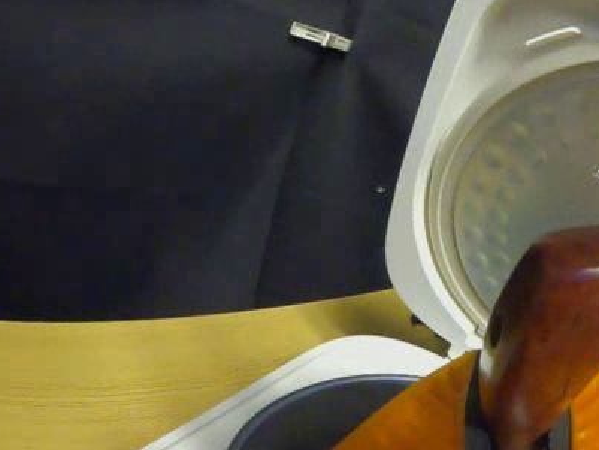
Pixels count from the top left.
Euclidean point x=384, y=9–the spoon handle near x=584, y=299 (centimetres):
73.9
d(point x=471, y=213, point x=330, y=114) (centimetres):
66.0
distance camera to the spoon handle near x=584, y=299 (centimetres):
6.9
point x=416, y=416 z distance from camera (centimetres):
10.5
